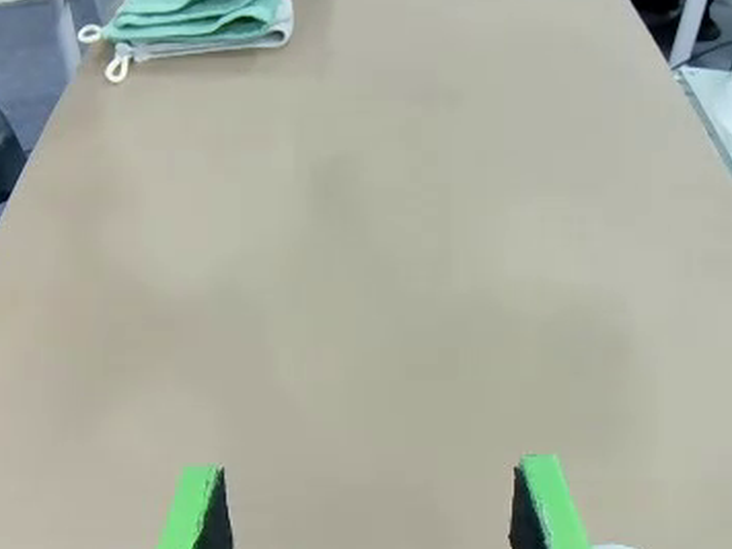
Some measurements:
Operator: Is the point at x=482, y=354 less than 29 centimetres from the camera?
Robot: no
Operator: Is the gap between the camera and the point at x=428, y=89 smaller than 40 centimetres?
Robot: no
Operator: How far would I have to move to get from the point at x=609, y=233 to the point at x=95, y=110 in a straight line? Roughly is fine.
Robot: about 46 centimetres
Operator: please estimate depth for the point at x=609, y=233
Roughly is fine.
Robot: about 54 centimetres
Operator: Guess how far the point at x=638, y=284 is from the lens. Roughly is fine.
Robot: about 50 centimetres
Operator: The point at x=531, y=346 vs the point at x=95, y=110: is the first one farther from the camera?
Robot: no
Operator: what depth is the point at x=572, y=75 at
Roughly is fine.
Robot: about 69 centimetres
